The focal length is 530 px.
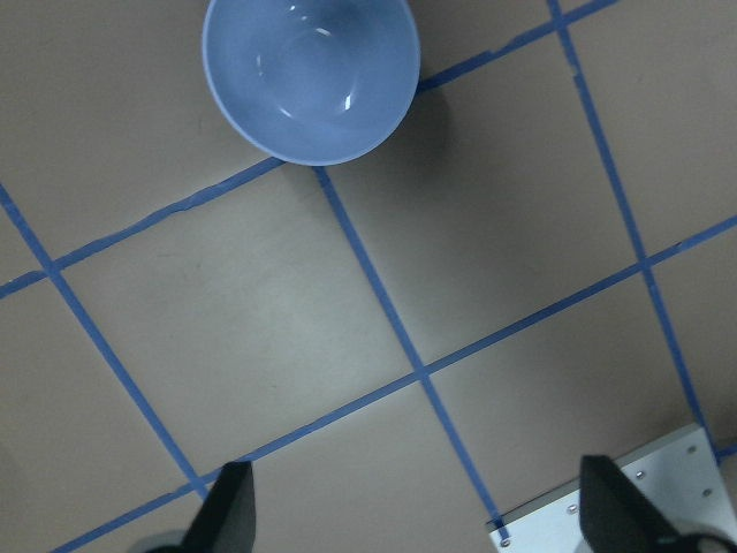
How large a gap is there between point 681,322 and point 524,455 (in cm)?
20.6

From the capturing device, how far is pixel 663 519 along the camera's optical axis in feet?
0.37

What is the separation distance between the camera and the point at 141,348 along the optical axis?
473 millimetres

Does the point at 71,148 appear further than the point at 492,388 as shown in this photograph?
No

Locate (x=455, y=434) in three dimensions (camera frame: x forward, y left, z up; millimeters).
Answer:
(532, -83, -155)

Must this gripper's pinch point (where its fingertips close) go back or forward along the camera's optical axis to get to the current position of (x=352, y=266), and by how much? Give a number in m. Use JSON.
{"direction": "forward", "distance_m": 0.320}

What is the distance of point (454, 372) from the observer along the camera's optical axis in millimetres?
515

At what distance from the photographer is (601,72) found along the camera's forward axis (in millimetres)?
466

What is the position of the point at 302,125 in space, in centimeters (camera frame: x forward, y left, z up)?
(43.2, 5.6, 12.4)

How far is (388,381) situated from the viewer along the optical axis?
51.0 cm

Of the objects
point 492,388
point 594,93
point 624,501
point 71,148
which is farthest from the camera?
point 492,388

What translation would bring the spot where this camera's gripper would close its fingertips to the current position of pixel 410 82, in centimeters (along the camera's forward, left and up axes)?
(22.2, -1.5, 19.8)

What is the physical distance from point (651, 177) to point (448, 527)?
399 mm

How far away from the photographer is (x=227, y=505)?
4.79 inches

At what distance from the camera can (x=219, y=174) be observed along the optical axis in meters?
0.45

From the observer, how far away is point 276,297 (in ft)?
1.57

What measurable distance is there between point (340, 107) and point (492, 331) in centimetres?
24.8

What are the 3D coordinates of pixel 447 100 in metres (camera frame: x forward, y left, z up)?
(0.457, -0.065, 0.152)

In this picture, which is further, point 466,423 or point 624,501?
point 466,423

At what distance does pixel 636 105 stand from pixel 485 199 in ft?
0.52

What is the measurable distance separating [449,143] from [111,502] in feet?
1.50

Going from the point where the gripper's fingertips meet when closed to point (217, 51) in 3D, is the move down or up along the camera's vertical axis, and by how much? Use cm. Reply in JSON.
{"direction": "up", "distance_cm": 21.7}

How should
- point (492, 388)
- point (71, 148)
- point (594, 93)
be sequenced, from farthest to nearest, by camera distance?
1. point (492, 388)
2. point (594, 93)
3. point (71, 148)

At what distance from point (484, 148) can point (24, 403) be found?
1.525 ft

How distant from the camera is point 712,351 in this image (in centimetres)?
54.5

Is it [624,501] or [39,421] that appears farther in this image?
[39,421]

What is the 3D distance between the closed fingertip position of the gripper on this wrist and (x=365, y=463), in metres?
0.39
